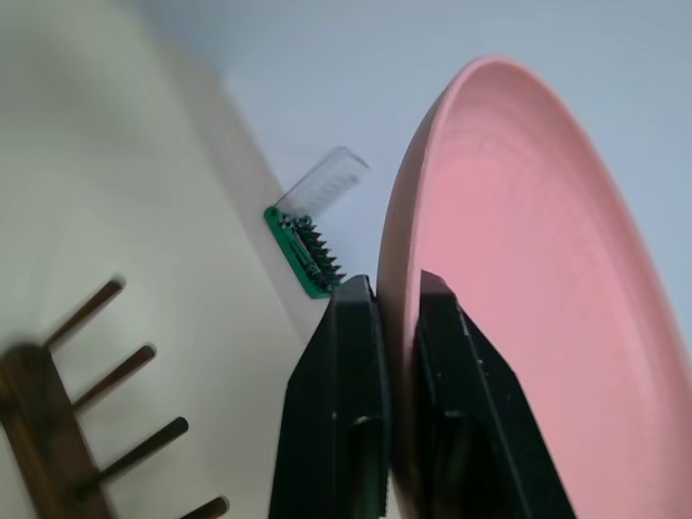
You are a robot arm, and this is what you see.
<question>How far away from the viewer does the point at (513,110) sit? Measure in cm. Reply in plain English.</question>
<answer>Somewhere near 15.9 centimetres.</answer>
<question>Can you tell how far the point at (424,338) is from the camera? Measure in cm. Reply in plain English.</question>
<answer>The camera is 6.9 centimetres from the point at (424,338).</answer>
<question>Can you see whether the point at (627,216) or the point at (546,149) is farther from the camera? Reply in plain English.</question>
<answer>That would be the point at (627,216).</answer>
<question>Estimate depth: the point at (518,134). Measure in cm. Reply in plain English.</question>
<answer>16.7 centimetres.</answer>
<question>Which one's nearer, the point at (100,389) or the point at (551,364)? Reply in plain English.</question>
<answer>Closer: the point at (551,364)</answer>
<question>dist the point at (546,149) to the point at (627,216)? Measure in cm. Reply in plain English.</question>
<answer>About 7.2 centimetres, straight-line.</answer>
